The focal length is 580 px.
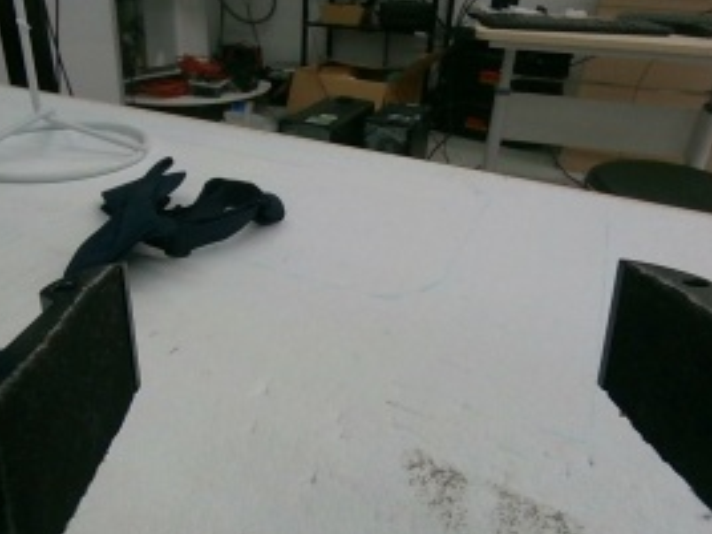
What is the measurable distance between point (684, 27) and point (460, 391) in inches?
61.90

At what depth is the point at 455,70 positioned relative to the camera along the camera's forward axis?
2795 millimetres

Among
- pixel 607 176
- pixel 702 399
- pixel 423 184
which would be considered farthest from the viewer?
pixel 607 176

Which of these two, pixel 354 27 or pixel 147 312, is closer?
pixel 147 312

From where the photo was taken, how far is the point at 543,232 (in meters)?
0.341

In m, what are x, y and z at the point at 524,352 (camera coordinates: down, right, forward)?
(0.034, 0.066, 0.236)

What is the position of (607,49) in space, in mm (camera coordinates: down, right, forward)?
(-476, 544, 1306)

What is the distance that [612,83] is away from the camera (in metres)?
2.375

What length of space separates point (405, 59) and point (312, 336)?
3197 millimetres

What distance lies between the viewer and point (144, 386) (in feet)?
0.650

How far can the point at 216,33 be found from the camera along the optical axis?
3384 mm

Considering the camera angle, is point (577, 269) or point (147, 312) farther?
point (577, 269)

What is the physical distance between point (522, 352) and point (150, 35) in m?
3.191

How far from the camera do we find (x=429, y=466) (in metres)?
0.178

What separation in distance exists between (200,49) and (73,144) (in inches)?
116.73

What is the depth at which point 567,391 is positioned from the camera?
216mm

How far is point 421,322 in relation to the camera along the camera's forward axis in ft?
0.813

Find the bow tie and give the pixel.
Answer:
[171, 219]
